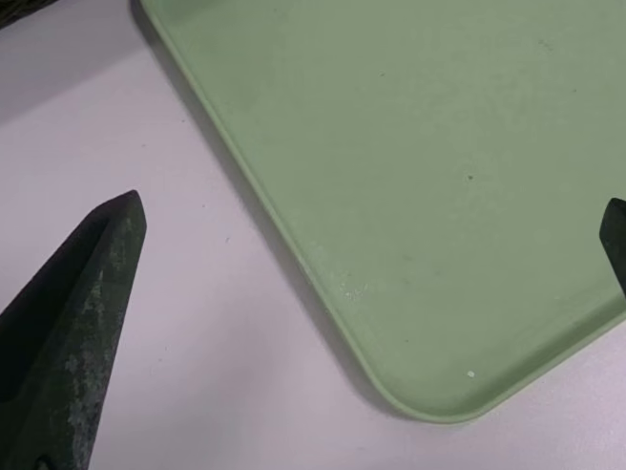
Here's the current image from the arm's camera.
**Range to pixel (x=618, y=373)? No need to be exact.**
approximately 0.26 m

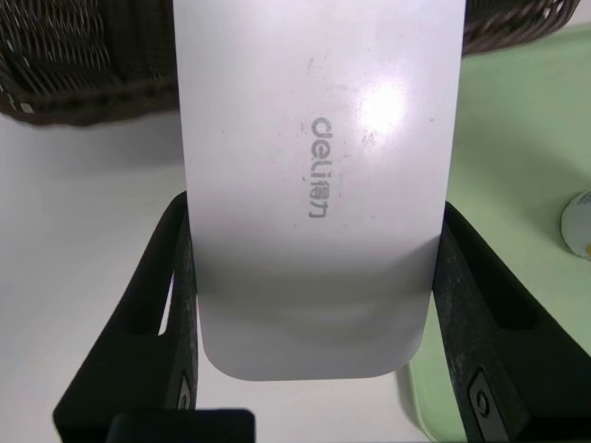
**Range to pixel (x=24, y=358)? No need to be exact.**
approximately 0.30 m

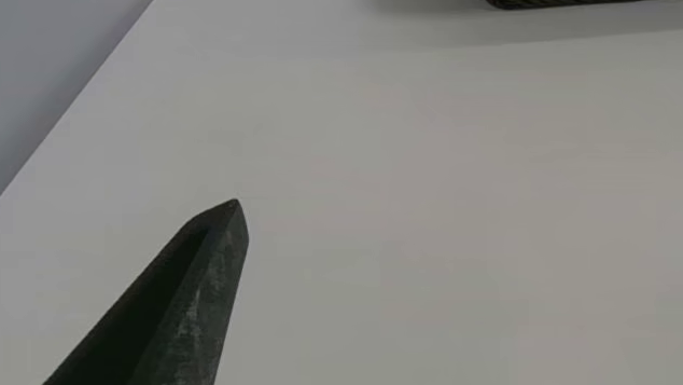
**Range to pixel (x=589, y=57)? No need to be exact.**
approximately 0.39 m

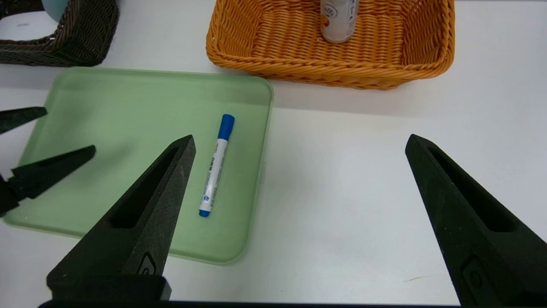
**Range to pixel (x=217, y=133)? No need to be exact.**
approximately 0.41 m

